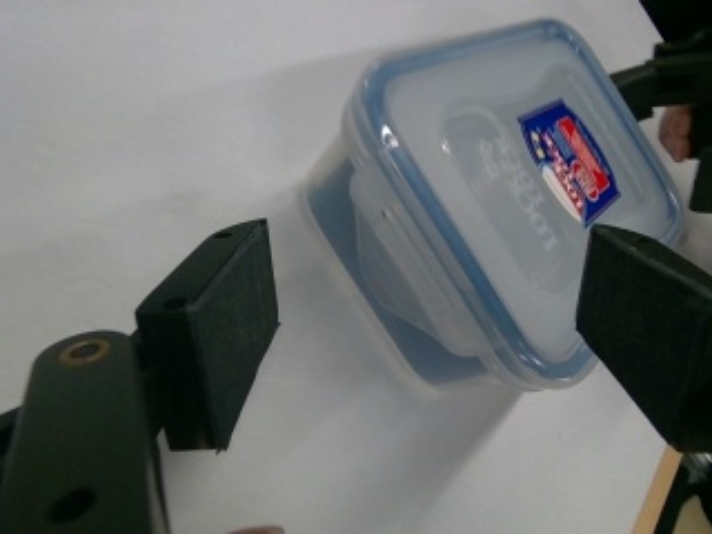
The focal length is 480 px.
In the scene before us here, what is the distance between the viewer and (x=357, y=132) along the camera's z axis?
109mm

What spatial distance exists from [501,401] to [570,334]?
0.173 feet

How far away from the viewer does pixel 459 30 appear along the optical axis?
231 millimetres

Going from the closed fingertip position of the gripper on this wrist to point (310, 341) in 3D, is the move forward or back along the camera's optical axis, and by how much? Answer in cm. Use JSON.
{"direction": "forward", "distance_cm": 3.1}

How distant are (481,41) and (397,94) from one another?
44 mm

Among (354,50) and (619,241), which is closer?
(619,241)

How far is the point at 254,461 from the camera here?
0.120 metres

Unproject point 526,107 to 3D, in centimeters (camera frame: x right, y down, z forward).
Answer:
(5.0, -4.6, 13.7)

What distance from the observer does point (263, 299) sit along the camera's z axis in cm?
10.2

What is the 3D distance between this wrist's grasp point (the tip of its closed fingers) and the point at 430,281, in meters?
0.012

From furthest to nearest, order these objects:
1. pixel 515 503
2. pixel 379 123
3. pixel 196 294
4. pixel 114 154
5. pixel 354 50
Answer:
pixel 354 50, pixel 515 503, pixel 114 154, pixel 379 123, pixel 196 294

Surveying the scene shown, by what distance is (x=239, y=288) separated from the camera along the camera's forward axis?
8.9 centimetres

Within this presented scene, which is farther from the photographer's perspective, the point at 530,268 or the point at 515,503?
the point at 515,503

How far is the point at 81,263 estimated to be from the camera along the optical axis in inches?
4.58

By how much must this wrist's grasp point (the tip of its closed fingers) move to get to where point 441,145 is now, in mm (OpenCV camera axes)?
(7, -25, 9)

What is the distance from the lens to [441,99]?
12.0 centimetres

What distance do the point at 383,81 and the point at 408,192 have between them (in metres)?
0.028

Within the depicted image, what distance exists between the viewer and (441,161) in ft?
0.375

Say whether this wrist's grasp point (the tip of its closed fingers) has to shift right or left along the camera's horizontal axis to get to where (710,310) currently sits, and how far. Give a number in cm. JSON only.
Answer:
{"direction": "right", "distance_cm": 3.8}

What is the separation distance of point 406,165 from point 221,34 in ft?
0.300

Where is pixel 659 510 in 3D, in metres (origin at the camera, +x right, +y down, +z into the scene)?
(0.125, 0.101, 0.188)

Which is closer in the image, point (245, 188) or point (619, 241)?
point (619, 241)

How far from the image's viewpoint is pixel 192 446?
0.079m

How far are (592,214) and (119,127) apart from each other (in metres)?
0.133

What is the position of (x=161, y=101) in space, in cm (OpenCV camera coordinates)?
(-5.4, -4.7, 14.1)

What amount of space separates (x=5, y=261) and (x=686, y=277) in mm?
133

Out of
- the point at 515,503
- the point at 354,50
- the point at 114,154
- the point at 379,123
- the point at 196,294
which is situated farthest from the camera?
the point at 354,50
